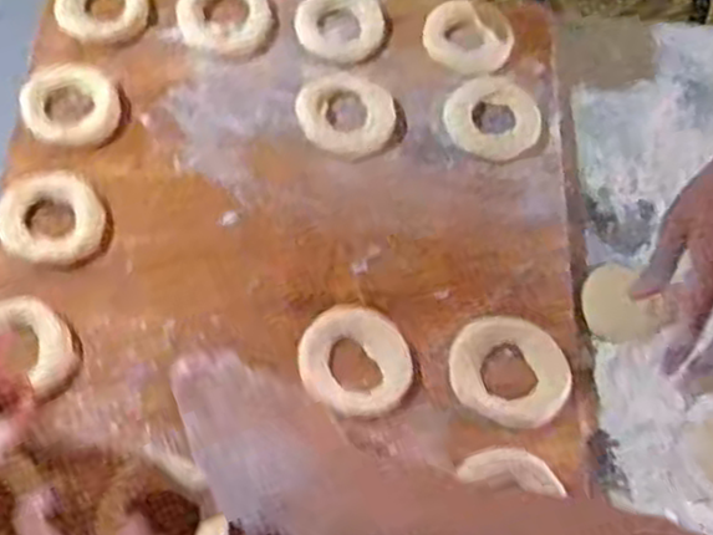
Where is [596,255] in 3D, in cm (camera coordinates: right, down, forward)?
(18.7, -0.9, 73.2)

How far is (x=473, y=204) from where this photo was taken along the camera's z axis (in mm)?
726

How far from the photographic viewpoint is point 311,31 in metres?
0.781

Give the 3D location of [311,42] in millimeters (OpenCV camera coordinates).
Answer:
(-37, -184, 775)

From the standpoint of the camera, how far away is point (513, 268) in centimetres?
70.7

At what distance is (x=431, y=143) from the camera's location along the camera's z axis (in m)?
0.745

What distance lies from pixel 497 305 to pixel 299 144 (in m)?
0.196

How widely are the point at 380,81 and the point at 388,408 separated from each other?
0.270 m

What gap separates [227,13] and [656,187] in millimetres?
382

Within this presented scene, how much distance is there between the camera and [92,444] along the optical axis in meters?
0.617

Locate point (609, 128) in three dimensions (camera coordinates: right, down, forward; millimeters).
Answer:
(212, -117, 788)

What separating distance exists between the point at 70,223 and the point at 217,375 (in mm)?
167

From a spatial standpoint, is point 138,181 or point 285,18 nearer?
point 138,181

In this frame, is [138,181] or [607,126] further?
[607,126]

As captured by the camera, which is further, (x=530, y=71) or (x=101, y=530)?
(x=530, y=71)

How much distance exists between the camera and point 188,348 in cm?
65.5

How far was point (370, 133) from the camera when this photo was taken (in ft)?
2.417

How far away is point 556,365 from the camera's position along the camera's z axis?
668mm

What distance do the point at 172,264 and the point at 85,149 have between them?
114 millimetres

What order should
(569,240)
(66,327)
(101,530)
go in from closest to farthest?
1. (101,530)
2. (66,327)
3. (569,240)

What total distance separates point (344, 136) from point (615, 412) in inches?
11.44

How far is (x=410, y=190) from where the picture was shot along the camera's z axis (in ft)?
2.381

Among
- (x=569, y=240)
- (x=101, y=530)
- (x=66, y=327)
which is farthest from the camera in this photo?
(x=569, y=240)
